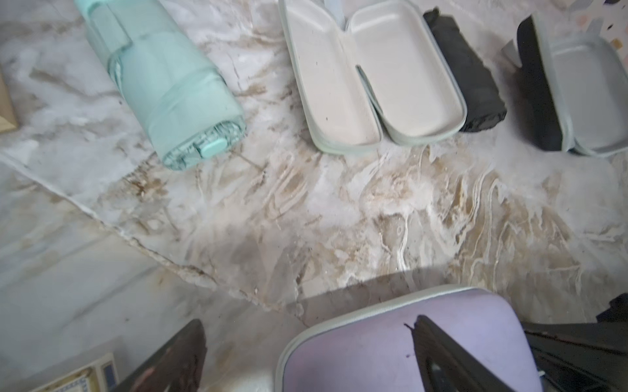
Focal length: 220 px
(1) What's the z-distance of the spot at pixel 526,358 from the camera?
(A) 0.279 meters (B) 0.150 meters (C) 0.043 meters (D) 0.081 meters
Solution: B
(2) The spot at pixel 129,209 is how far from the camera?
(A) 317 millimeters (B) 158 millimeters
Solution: B
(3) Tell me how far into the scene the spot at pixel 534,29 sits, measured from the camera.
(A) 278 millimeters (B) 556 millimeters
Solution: A
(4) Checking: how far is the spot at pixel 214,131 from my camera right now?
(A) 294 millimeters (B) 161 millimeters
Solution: B
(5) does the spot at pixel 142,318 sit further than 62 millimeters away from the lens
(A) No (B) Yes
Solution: B
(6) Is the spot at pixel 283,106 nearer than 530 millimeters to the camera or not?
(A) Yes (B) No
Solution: A
